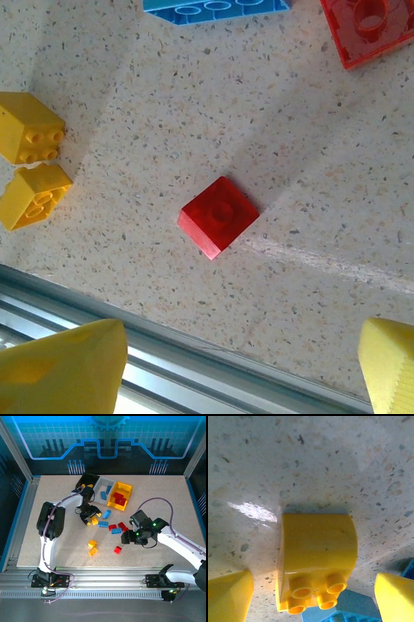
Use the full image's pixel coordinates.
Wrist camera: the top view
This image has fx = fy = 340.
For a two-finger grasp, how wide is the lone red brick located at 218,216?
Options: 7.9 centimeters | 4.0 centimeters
4.0 centimeters
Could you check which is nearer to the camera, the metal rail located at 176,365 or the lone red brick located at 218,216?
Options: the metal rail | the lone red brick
the lone red brick
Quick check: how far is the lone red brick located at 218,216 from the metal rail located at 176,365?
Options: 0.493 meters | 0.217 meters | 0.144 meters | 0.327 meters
0.144 meters
